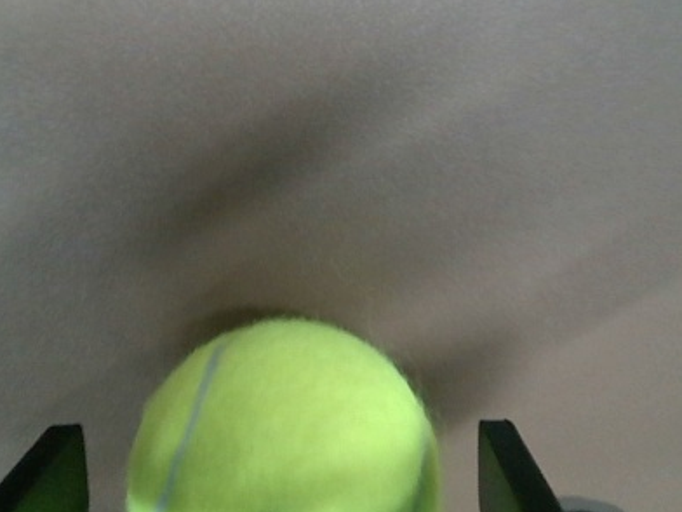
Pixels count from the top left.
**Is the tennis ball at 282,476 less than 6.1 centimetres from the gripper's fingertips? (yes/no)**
Yes.

